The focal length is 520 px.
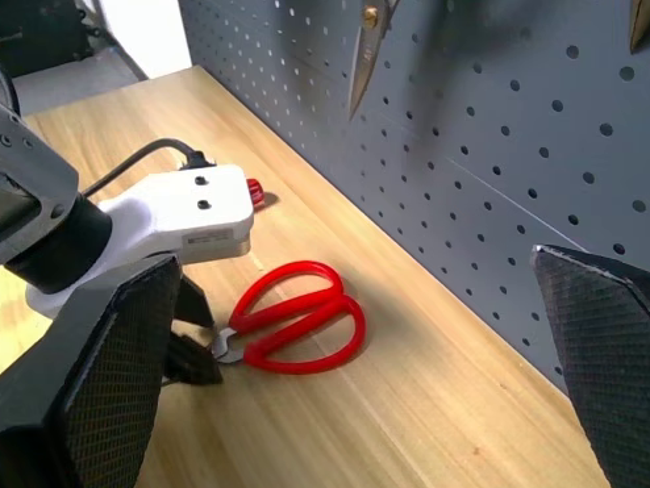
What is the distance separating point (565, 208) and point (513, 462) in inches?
5.23

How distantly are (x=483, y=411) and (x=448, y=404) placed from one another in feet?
0.064

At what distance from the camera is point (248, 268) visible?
386 millimetres

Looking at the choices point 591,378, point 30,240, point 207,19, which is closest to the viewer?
point 591,378

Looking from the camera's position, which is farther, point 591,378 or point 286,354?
point 286,354

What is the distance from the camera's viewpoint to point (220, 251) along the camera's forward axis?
0.271 m

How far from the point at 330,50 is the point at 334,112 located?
0.158 feet

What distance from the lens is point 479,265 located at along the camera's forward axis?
32.0 centimetres

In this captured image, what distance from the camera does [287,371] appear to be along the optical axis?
0.315 meters

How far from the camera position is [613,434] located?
8.0 cm

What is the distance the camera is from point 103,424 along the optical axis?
0.221 feet

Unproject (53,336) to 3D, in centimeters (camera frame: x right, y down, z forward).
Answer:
(-3.7, 1.2, 6.9)

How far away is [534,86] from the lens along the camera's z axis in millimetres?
229

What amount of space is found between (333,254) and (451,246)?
0.307 ft

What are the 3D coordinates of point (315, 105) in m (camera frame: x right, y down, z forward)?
(-0.008, -0.113, 0.422)

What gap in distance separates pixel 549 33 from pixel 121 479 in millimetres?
220

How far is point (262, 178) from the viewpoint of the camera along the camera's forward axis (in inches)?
18.43

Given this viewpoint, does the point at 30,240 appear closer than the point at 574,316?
No

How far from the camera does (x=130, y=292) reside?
3.08 inches

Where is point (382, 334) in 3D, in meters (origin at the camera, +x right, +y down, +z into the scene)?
(0.037, 0.058, 0.336)

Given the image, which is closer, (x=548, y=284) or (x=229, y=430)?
(x=548, y=284)

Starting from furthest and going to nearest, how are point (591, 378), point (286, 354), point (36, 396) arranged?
point (286, 354), point (591, 378), point (36, 396)

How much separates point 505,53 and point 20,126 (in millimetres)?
220
